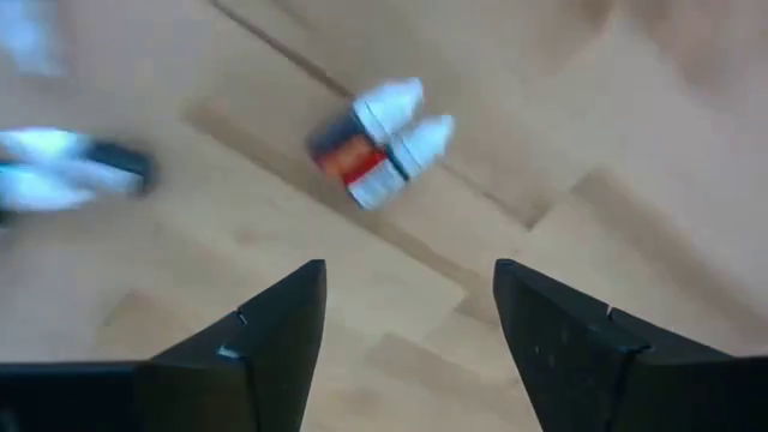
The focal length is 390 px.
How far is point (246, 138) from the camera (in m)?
0.161
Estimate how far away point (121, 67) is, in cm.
14.5
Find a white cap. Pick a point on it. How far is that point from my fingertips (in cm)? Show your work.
Where the fingertips would meet: at (421, 282), depth ~ 10.9 cm
White cap: at (385, 107), depth ~ 15.4 cm
Ahead = object depth - fingertip depth = 15.4 - 10.9 = 4.5 cm
Right of the fingertips ~ -1.0 cm
Down from the fingertips ~ -6.2 cm
Distance = sqrt(ahead**2 + right**2 + down**2) = sqrt(4.5**2 + (-1.0)**2 + (-6.2)**2) = 7.7 cm
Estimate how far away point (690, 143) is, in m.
0.179
